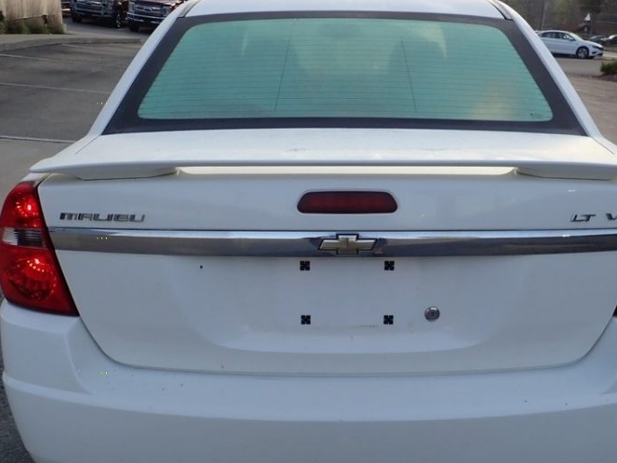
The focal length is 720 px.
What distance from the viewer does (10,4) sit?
2262 centimetres

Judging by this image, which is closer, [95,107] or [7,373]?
[7,373]

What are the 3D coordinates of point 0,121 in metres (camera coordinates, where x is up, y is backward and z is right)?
(1.44, -9.73, -4.06)

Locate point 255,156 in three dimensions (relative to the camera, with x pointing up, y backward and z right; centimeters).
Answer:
(20, -197, -14)

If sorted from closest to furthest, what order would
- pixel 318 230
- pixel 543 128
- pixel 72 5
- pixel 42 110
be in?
pixel 318 230
pixel 543 128
pixel 42 110
pixel 72 5

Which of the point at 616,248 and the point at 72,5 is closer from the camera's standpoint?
the point at 616,248

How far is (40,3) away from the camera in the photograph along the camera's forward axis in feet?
80.7

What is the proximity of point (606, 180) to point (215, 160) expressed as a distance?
3.49 ft

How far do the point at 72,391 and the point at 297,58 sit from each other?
148 cm

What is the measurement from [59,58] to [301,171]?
57.7 ft

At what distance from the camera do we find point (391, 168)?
6.30ft

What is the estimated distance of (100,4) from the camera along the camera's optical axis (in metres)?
32.9

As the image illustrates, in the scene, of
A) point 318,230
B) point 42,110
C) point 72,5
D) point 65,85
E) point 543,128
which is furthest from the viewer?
point 72,5

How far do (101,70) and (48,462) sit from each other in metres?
15.5

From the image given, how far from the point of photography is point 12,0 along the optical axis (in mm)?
22779

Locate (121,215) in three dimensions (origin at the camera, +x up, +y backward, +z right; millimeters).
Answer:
(42, -1906, -487)

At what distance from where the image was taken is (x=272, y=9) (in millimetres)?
3057

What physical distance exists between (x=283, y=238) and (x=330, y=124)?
0.65 metres

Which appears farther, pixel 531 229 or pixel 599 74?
pixel 599 74

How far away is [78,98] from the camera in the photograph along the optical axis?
1220cm

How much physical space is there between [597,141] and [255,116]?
3.81ft

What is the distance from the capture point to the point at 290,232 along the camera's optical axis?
1871mm

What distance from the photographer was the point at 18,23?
2256 cm
